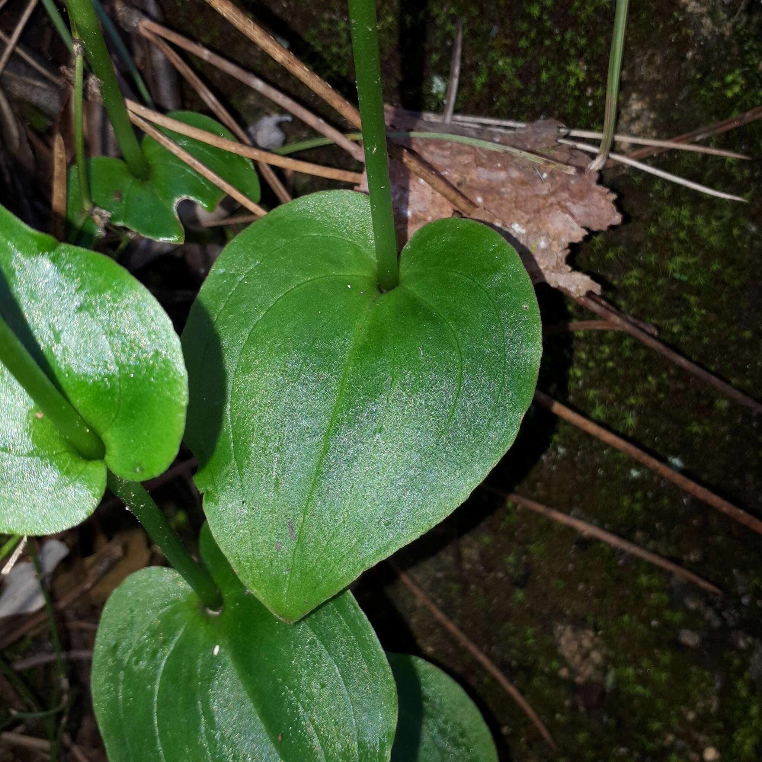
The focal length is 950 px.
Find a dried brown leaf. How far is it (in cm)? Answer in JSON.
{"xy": [508, 194], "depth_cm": 14.4}
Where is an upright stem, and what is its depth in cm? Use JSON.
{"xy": [79, 122], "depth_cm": 13.9}
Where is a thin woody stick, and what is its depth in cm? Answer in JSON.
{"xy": [240, 147], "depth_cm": 14.7}
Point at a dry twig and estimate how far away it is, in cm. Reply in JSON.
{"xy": [581, 327], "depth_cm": 14.9}
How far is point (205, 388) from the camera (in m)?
0.121
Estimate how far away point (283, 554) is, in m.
0.116
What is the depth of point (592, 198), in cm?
14.5
